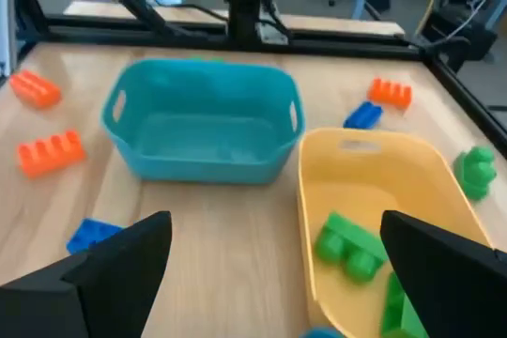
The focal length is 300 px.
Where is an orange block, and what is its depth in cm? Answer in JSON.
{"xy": [46, 155], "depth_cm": 32.5}
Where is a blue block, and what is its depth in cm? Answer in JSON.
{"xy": [94, 230], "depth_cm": 26.9}
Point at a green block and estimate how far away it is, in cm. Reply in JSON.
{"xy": [474, 170], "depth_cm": 35.0}
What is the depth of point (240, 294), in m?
0.262
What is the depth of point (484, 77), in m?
2.326
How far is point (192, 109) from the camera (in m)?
0.403
